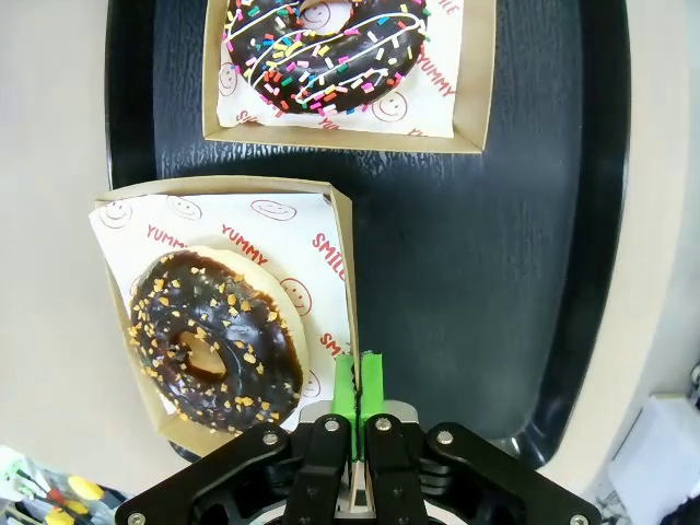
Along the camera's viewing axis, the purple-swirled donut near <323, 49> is 14.9 centimeters out.
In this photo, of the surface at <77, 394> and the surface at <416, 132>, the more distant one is the surface at <77, 394>.
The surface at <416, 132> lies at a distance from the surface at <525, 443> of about 23.9 centimeters.
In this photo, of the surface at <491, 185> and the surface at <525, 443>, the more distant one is the surface at <525, 443>.
